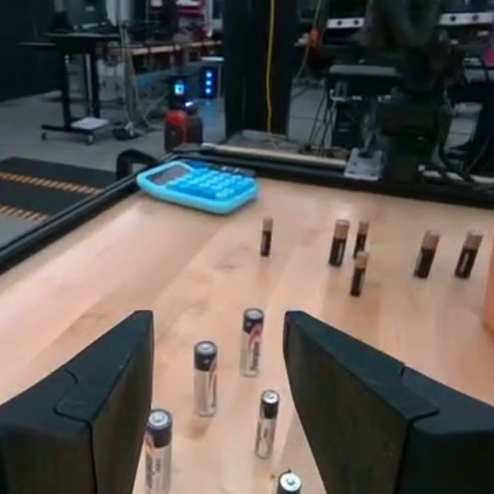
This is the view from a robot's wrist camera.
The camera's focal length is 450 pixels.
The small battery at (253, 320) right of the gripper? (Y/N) Y
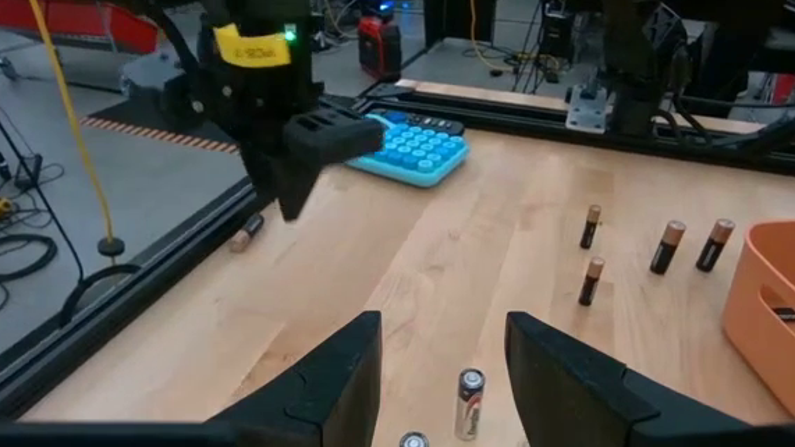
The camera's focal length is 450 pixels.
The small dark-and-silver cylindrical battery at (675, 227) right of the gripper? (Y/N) Y
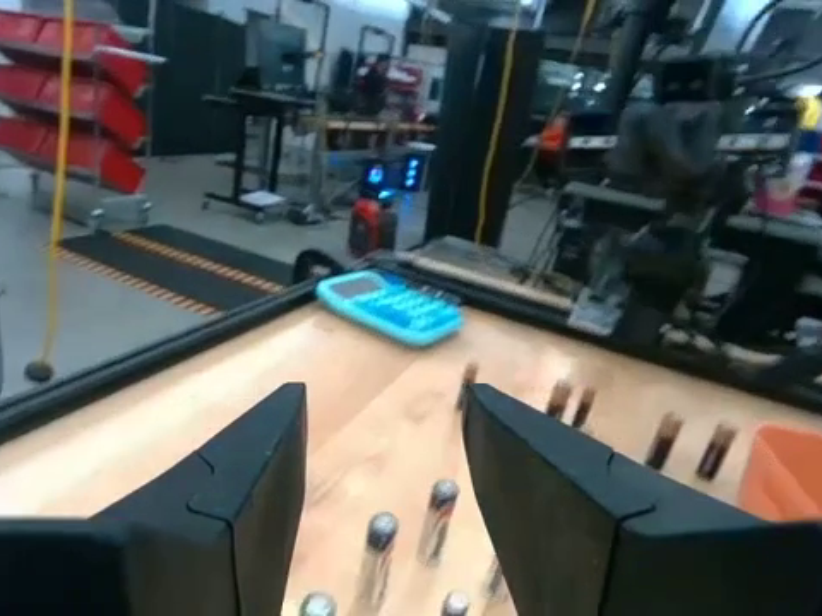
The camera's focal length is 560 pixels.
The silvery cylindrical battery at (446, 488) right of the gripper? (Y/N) Y
